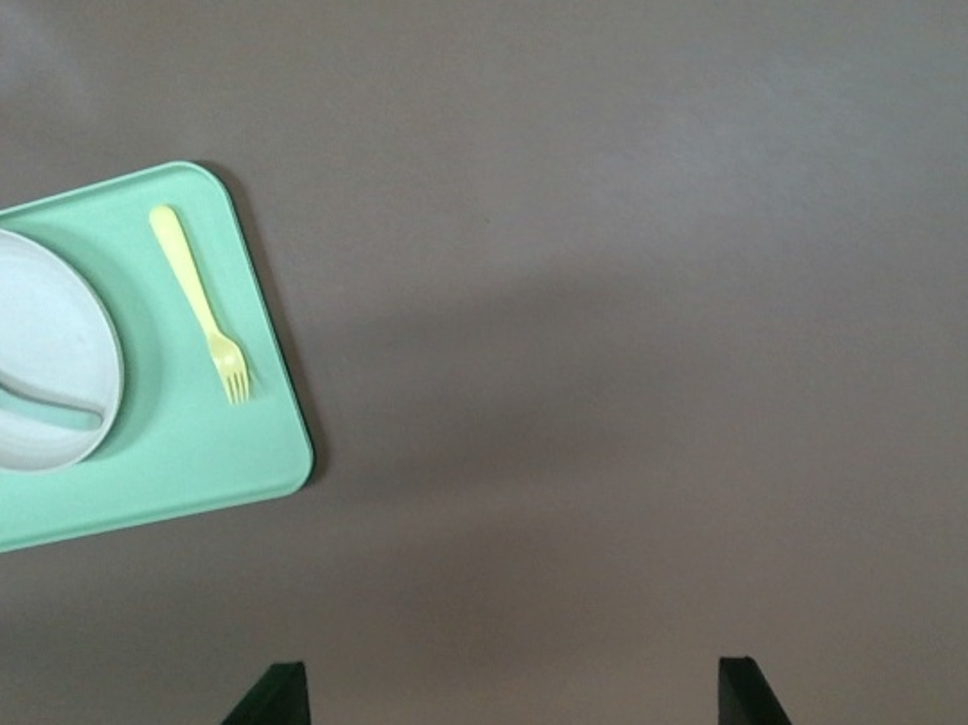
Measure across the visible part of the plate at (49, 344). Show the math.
Real size ≈ 17.8 cm
Edges: (51, 250), (51, 470)
Size in pixels = 470 - 250 = 220 px
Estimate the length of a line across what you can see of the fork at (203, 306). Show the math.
Real size ≈ 15.9 cm
Edges: (159, 205), (245, 400)
Size in pixels = √((245 - 159)² + (400 - 205)²) = 213 px
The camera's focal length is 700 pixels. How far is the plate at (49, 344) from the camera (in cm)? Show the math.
Distance = focal length · real size / size in pixels = 700 · 17.8 / 220 = 56.6 cm
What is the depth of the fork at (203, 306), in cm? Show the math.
Distance = focal length · real size / size in pixels = 700 · 15.9 / 213 = 52.3 cm
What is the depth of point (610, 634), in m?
0.579
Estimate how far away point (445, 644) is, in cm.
59.8
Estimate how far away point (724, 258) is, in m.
0.495
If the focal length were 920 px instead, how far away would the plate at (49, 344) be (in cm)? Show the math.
Distance = focal length · real size / size in pixels = 920 · 17.8 / 220 = 74.4 cm
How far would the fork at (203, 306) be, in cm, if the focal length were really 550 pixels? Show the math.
Distance = focal length · real size / size in pixels = 550 · 15.9 / 213 = 41.1 cm
